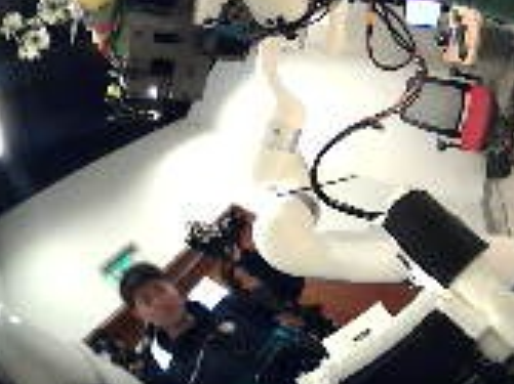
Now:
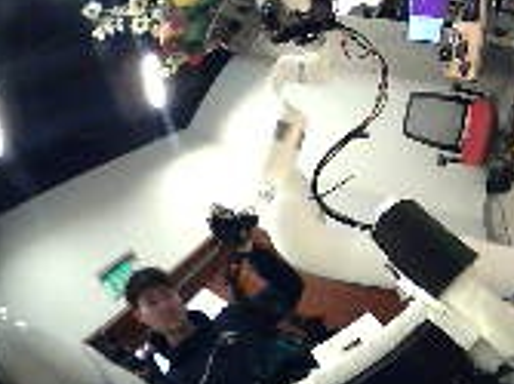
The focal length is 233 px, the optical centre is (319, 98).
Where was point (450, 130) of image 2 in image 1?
[449, 115]
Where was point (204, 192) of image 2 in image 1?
[202, 184]
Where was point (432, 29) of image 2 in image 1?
[430, 13]
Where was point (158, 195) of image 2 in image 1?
[158, 187]
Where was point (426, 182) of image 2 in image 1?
[426, 168]
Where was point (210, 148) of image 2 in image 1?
[208, 138]
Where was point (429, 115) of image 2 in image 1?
[427, 100]
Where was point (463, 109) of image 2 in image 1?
[461, 93]
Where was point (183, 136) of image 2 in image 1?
[181, 127]
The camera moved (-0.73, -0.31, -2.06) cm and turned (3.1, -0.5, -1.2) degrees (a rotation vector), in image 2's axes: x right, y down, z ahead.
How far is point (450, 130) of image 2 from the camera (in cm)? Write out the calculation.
Match in image 1: (449, 115)
Lens distortion: too large to triangulate
Depth by eye ≈ 177.4 cm
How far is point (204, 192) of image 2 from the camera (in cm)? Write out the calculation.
Match in image 1: (202, 184)
Lens distortion: too large to triangulate
Depth by eye ≈ 191.7 cm
